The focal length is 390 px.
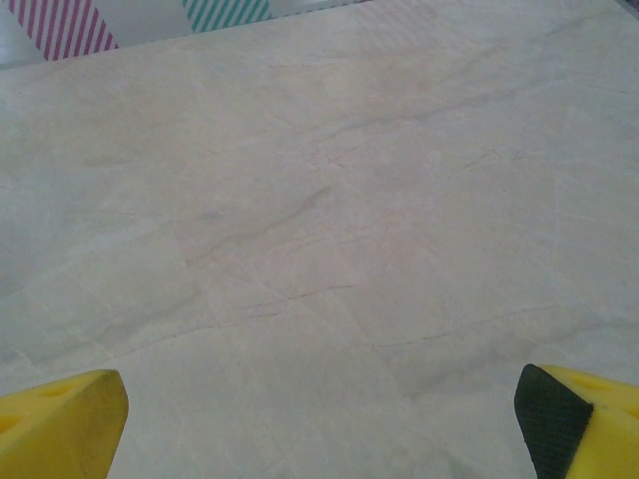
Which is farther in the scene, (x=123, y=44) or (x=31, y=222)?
(x=123, y=44)

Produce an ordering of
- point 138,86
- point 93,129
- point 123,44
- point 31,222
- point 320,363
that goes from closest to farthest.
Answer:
point 320,363 → point 31,222 → point 93,129 → point 138,86 → point 123,44

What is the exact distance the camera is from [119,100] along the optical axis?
1.130 feet

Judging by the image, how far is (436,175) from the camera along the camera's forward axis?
0.758 feet

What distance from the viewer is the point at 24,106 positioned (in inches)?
14.45

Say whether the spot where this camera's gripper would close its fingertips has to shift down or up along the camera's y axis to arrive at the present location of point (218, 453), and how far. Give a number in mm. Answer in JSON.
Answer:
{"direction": "down", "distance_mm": 52}

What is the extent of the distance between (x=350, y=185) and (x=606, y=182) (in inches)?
5.42

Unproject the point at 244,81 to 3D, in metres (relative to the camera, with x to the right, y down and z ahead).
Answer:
(-0.060, -0.134, 0.329)

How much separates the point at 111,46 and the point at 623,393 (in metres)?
0.511

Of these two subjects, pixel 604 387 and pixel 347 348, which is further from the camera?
pixel 347 348

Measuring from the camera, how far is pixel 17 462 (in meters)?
0.063

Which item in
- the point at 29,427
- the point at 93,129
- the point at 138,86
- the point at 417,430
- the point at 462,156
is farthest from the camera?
the point at 138,86

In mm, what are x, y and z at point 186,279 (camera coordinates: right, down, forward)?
(-71, 21, 215)

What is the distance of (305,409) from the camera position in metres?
0.164

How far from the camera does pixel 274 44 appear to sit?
1.179 ft

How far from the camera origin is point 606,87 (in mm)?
252

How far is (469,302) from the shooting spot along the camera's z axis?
181 millimetres

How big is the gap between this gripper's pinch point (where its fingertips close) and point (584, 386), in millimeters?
55

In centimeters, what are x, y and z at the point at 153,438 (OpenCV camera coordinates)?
(-7.0, 8.5, 16.8)

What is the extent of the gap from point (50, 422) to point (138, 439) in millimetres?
116

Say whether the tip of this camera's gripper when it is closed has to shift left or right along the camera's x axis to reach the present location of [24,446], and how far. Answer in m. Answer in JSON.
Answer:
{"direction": "left", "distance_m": 0.049}

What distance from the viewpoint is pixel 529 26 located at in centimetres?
30.9

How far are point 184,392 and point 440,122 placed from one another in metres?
0.221

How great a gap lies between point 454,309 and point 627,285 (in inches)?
3.01

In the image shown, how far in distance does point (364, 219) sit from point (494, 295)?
78 mm

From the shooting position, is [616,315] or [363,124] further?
[363,124]

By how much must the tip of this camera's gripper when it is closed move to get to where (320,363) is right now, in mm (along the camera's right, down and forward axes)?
(1, 20, 82)
